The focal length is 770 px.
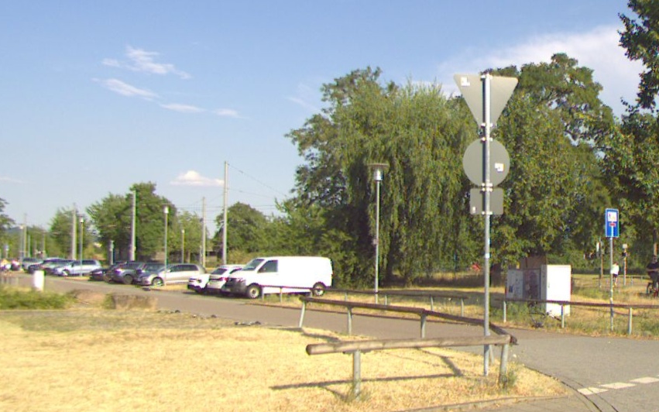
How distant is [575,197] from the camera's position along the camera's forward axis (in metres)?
37.3

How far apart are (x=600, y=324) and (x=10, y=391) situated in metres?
13.6

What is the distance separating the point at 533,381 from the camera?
881cm

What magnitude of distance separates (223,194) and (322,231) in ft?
77.1

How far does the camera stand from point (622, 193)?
19.0 metres

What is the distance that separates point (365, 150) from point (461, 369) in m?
29.6

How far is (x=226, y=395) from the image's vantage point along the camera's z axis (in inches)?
301

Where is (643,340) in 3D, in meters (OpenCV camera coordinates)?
(6.35, 2.60, 14.69)

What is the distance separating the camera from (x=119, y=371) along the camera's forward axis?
30.4ft

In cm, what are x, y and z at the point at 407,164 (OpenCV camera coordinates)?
(397, -200, 3853)

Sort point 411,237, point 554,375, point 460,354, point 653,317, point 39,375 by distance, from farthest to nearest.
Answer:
point 411,237, point 653,317, point 460,354, point 554,375, point 39,375

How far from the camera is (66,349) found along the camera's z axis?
11965 millimetres

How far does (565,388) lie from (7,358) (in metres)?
7.09

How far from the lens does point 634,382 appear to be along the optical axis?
892cm

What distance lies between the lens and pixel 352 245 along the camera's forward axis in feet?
144

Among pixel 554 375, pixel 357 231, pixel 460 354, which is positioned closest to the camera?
pixel 554 375

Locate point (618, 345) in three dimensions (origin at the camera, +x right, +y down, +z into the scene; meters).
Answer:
(5.40, 2.49, 13.62)

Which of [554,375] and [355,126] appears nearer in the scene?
[554,375]

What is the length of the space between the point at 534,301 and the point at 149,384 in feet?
50.0

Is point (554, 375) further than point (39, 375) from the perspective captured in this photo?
Yes

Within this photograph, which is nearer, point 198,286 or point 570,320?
point 570,320

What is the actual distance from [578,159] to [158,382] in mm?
39426

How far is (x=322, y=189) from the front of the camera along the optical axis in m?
48.0
